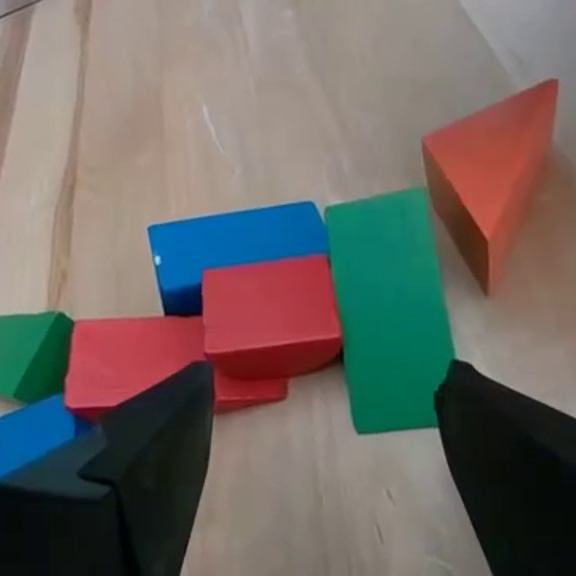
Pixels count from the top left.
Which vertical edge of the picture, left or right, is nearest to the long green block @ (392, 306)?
Right.
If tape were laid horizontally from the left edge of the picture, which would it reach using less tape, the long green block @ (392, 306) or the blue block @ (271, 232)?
The blue block.
